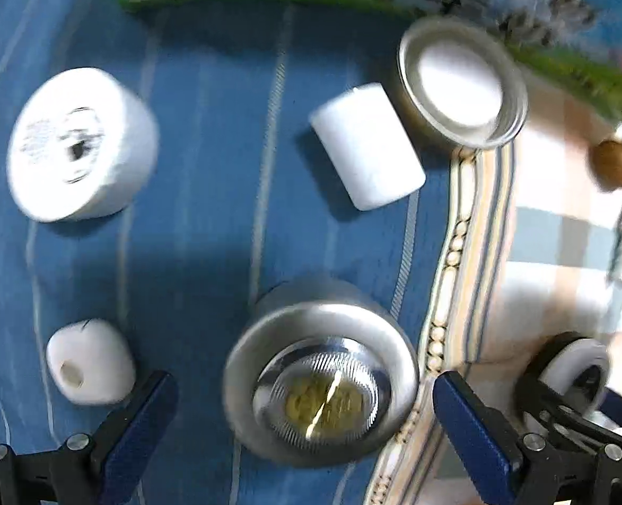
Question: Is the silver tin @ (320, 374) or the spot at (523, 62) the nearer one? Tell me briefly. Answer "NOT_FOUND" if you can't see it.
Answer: the silver tin @ (320, 374)

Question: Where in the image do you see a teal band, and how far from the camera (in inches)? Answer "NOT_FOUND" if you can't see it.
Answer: NOT_FOUND

